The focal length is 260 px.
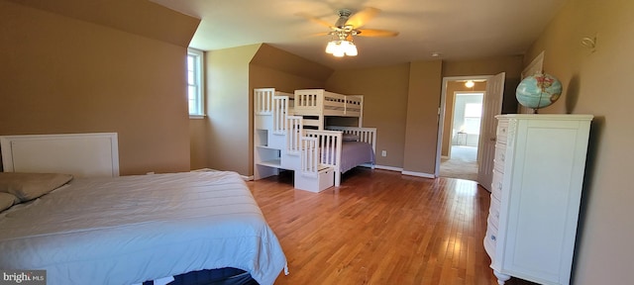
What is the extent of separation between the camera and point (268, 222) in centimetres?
284

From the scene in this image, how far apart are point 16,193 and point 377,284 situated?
7.84 feet

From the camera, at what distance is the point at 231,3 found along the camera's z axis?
2.62 meters

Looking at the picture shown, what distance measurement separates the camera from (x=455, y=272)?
199 centimetres

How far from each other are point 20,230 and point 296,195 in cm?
276

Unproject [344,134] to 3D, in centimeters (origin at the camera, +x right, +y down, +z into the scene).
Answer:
(60, -19, 584)

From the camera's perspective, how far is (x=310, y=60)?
5.21 metres

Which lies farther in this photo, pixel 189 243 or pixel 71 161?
pixel 71 161

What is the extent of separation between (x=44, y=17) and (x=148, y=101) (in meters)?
1.09

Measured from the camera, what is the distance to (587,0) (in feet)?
6.27

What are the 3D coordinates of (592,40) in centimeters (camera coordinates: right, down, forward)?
(182, -68, 174)

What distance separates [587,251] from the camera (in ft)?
5.14

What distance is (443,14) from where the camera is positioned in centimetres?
276

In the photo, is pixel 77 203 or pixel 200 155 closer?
pixel 77 203

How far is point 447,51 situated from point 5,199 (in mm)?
5123

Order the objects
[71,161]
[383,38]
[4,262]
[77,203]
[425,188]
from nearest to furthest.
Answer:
1. [4,262]
2. [77,203]
3. [71,161]
4. [383,38]
5. [425,188]

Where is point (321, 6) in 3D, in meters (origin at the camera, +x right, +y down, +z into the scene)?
(0.04, -1.36, 2.62)

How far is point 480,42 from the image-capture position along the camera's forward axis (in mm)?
3695

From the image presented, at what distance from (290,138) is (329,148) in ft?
2.23

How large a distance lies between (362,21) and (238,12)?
4.43 feet

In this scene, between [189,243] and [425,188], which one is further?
[425,188]

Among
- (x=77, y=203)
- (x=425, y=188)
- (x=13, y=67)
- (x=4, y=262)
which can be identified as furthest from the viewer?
(x=425, y=188)

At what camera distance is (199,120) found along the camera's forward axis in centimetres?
468
